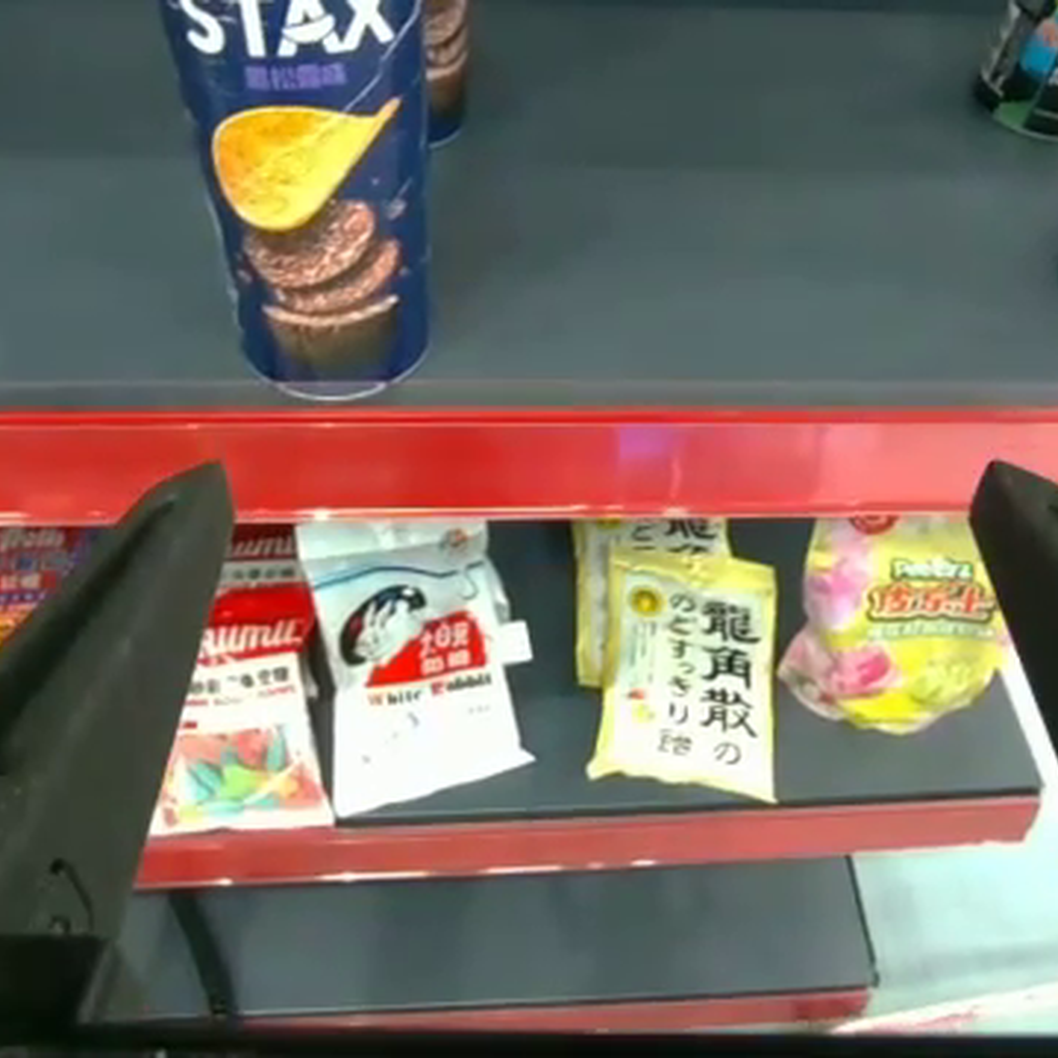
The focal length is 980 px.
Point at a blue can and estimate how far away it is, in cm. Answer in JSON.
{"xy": [301, 69], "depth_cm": 23.9}
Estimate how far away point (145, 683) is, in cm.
9.6
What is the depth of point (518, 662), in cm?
74.6
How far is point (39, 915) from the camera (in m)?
0.07
